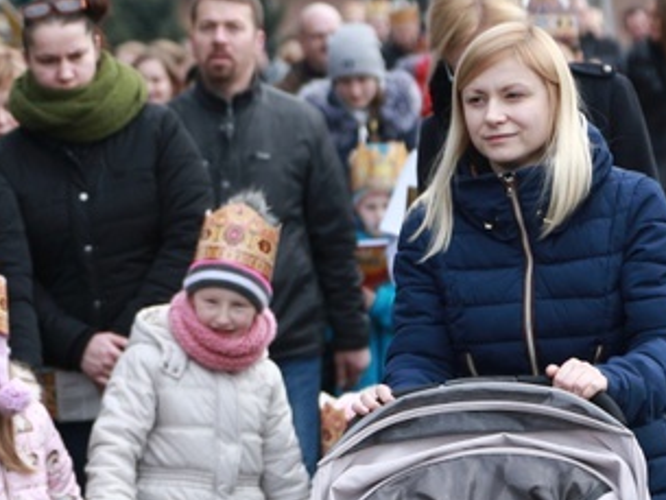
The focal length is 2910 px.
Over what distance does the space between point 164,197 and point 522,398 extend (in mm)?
3081

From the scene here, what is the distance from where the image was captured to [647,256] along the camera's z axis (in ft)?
20.8

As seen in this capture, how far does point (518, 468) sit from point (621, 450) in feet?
0.77

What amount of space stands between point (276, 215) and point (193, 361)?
1.85m

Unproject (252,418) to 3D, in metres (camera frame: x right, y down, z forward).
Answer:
(-0.22, 0.45, 7.85)

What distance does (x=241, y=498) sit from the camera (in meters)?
7.84

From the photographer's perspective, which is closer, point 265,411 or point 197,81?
point 265,411

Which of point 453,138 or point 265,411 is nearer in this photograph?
point 453,138

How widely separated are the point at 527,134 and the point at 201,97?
3.58 metres

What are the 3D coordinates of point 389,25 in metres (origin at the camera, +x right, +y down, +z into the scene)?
(0.40, -1.59, 20.65)

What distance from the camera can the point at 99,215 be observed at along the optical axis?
878cm

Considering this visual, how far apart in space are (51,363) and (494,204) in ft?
8.99

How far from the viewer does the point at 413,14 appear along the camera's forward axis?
799 inches

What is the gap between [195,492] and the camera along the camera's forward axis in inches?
307

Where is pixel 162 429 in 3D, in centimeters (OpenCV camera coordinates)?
(-46, 48, 784)

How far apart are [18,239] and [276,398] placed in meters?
0.99

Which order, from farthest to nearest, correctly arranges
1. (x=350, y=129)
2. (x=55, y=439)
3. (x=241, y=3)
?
(x=350, y=129) > (x=241, y=3) > (x=55, y=439)

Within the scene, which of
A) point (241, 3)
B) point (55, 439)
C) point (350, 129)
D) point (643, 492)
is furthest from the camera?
point (350, 129)

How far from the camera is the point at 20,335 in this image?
824 cm

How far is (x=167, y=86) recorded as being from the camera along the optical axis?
1411 centimetres

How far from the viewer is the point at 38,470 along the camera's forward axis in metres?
7.47

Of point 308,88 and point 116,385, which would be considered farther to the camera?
point 308,88

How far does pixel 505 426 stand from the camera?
19.4 feet
